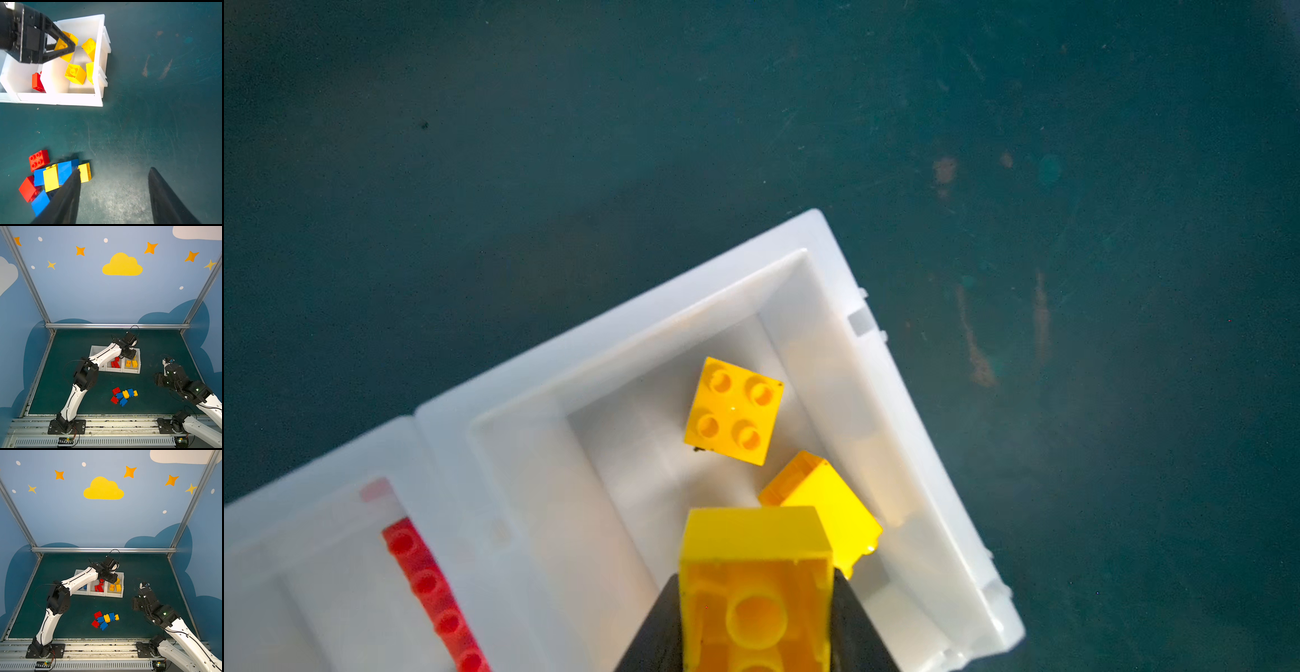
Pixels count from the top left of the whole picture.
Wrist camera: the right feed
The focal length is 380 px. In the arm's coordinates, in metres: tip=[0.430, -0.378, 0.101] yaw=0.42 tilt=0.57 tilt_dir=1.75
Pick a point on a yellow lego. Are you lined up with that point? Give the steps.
Yellow lego: pixel (753, 541)
Going straight down, the gripper lands at: (753, 575)
Offset right in the image: about -0.001 m
Offset up in the image: about 0.012 m
Image right, in the arm's axes = (cos(yaw), sin(yaw)) = (cos(0.42), sin(0.42)) = (0.913, 0.408)
Image up, in the arm's axes = (-sin(yaw), cos(yaw)) = (-0.408, 0.913)
Move = offset right * image right + offset up * image up = -0.001 * (0.913, 0.408) + 0.012 * (-0.408, 0.913) = (-0.006, 0.011) m
Goal = tip + move = (0.430, -0.378) + (-0.006, 0.011) = (0.424, -0.367) m
Length of the move = sqrt((-0.006)^2 + 0.011^2) = 0.013 m
Lined up (within 0.02 m)? 0.013 < 0.02, so yes
